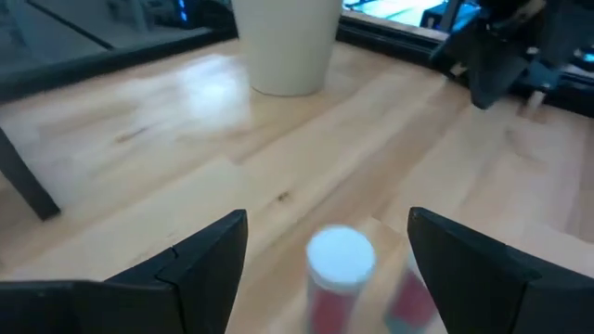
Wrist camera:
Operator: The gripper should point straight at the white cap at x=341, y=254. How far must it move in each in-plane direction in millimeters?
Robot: Right: 6 mm, down: 17 mm
